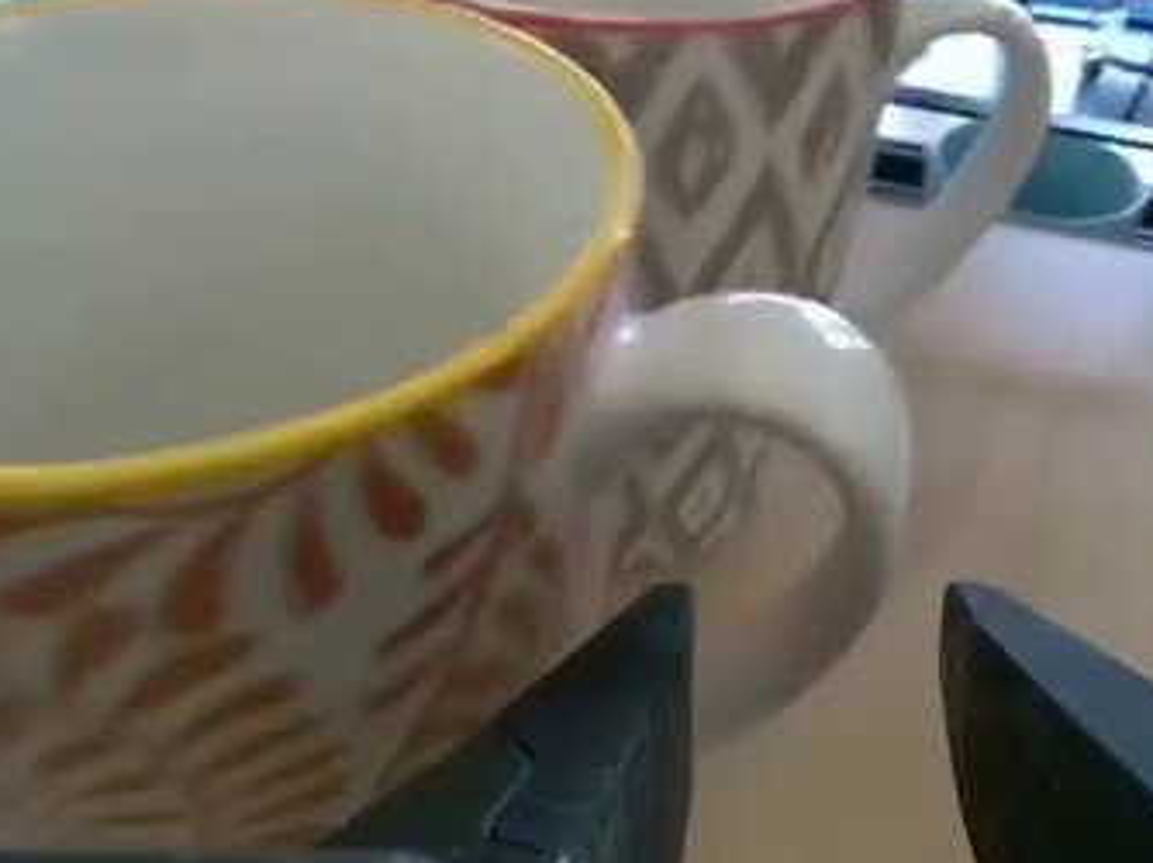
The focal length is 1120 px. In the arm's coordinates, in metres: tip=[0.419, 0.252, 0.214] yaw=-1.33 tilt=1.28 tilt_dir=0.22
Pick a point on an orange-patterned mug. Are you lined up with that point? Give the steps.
Orange-patterned mug: pixel (119, 384)
Going straight down, the gripper lands at: (814, 624)
Gap right in the picture ≈ -0.078 m
Gap up in the picture ≈ 0.027 m
Picture right, in the arm's axes = (cos(yaw), sin(yaw)) = (cos(-1.33), sin(-1.33)) = (0.238, -0.971)
Picture up, in the arm's axes = (-sin(yaw), cos(yaw)) = (0.971, 0.238)
Move = gap right × picture right + gap up × picture up = -0.078 × (0.238, -0.971) + 0.027 × (0.971, 0.238) = (0.008, 0.082) m
Target = tip + move = (0.419, 0.252) + (0.008, 0.082) = (0.427, 0.334) m
Distance to move = √(0.008² + 0.082²) = 0.082 m
Lined up (within 0.02 m)? 0.082 ≥ 0.02, so no
